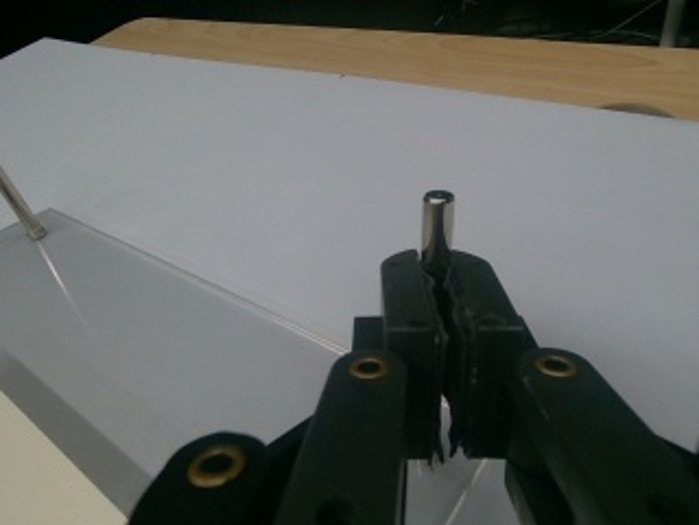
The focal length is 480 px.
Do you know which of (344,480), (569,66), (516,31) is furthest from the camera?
(516,31)

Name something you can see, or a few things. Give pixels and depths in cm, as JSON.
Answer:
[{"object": "polished steel cylinder", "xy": [435, 224], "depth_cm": 9.4}]

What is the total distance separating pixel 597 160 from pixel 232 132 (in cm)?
18.7

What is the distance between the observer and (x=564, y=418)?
0.056 m

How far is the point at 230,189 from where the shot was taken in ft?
0.752

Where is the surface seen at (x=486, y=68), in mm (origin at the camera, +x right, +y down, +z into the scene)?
(85, -119, 286)

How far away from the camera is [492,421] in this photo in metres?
0.076

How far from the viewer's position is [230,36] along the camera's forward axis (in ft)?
1.436

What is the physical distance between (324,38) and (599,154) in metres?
0.271

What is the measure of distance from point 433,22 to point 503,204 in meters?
1.511

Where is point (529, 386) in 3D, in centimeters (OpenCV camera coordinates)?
(2.5, 1.7, 6.3)

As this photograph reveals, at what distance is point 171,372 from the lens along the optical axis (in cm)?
16.2

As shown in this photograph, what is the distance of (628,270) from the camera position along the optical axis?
14.1 cm

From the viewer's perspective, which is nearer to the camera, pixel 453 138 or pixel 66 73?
pixel 453 138

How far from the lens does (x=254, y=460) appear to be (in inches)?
2.23

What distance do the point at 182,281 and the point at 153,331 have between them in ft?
0.078

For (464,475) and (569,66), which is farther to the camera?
(569,66)

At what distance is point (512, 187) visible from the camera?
180 millimetres
